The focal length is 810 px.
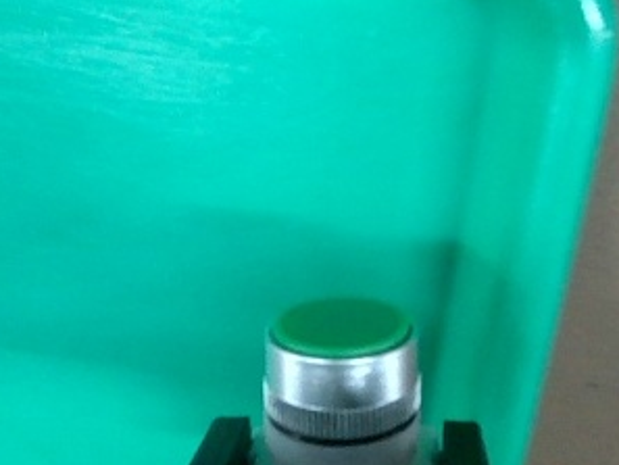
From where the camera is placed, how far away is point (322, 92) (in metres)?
0.176

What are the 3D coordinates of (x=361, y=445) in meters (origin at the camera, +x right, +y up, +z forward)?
(0.009, -0.036, 0.139)

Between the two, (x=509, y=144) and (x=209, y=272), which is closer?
(x=509, y=144)

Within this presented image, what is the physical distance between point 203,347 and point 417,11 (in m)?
0.099

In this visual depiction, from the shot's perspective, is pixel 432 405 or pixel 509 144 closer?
pixel 509 144

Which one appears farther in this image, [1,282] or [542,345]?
[1,282]

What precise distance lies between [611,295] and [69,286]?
0.433 ft

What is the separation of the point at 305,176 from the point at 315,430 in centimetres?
6.5

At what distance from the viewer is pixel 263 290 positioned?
19.8 centimetres

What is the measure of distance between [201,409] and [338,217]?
6.6 centimetres

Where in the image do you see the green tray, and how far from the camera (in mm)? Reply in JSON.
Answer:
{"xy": [36, 161], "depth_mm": 195}

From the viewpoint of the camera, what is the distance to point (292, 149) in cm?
18.2

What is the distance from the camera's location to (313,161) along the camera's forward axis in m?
0.183

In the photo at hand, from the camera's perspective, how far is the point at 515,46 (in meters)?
0.153

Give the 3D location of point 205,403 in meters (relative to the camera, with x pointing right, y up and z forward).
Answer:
(-0.026, -0.044, 0.215)

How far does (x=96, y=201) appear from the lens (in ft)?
0.645

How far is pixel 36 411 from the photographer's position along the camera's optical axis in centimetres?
22.5

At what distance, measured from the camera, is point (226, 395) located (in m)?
0.212
